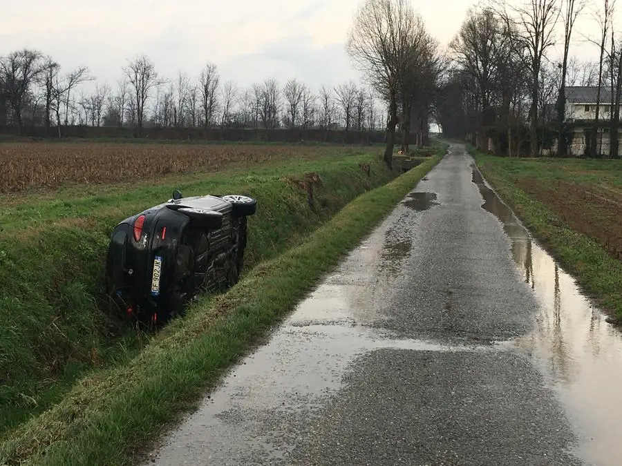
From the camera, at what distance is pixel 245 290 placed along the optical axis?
7.97 m

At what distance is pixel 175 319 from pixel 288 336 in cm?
185

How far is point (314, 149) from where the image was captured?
6800 cm

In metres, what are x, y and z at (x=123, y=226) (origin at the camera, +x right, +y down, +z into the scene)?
(-2.42, -0.09, 7.50)

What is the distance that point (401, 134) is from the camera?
62.0 m

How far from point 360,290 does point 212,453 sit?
490 cm

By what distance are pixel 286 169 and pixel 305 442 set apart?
25727 mm

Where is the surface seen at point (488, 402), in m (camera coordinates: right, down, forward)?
(1.44, 1.38, 4.71)

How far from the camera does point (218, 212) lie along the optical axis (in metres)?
8.35

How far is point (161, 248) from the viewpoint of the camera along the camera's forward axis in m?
7.26

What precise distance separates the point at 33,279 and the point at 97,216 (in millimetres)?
2826

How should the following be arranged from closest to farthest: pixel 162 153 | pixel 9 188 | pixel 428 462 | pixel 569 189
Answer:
pixel 428 462 → pixel 9 188 → pixel 569 189 → pixel 162 153

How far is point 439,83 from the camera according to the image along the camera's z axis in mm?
66125

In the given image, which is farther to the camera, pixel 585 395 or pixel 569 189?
pixel 569 189

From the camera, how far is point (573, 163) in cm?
4450

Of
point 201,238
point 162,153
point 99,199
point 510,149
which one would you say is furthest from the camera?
point 510,149

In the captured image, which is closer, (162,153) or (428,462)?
(428,462)

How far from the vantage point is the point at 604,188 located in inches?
1010

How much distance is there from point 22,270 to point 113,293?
1.16 metres

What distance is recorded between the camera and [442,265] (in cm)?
1027

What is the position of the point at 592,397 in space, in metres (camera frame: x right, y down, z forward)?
(2.36, 1.38, 4.88)

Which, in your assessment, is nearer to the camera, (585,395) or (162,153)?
(585,395)

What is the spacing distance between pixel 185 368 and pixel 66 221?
548cm
